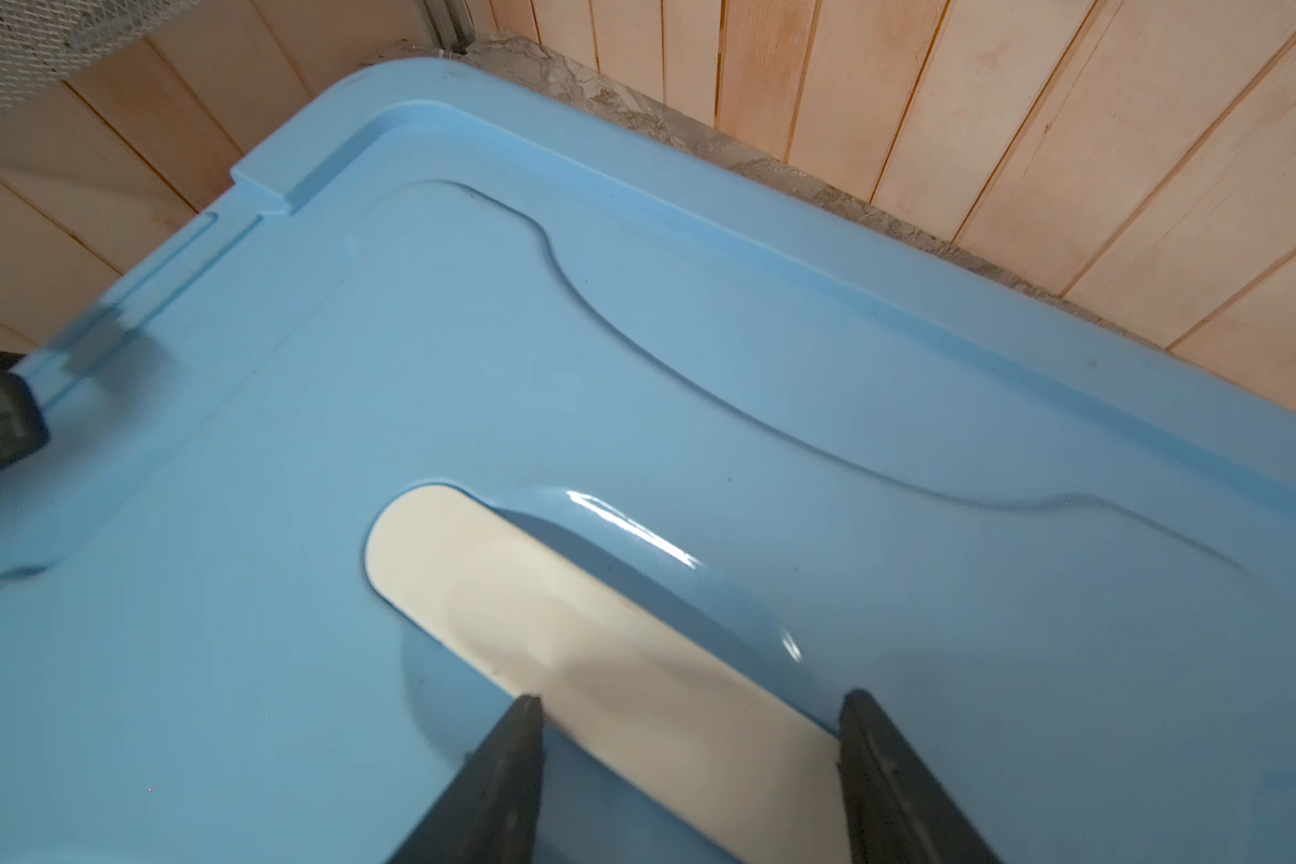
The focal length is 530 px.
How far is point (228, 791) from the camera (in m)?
0.093
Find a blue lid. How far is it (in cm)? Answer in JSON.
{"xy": [1148, 599], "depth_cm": 10.4}
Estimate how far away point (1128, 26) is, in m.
0.248
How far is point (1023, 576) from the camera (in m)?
0.106
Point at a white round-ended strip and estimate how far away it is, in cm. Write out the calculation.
Location: (651, 704)
Endpoints: (383, 513), (847, 842)
Size in the image = √((847 - 383)² + (842 - 513)²) = 569 px
True size ≈ 10.6 cm
Distance = focal length × true size / size in the image = 530 × 10.6 / 569 = 9.9 cm
